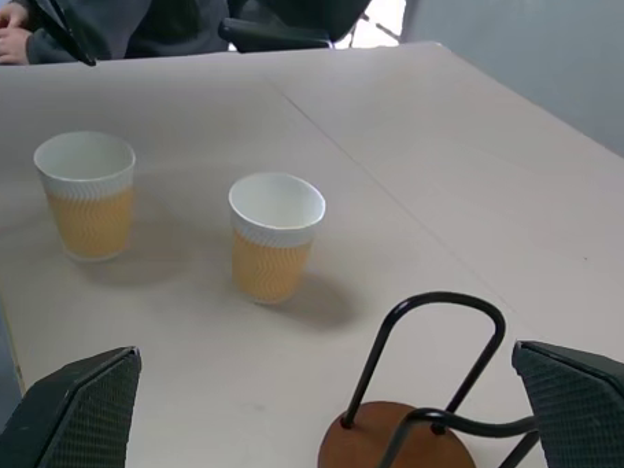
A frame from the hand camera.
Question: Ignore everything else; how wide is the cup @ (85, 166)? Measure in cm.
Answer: Approx. 6.1 cm.

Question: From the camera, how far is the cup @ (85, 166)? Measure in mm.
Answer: Approx. 427 mm.

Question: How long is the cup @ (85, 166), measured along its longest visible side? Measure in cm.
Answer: Approx. 10.0 cm.

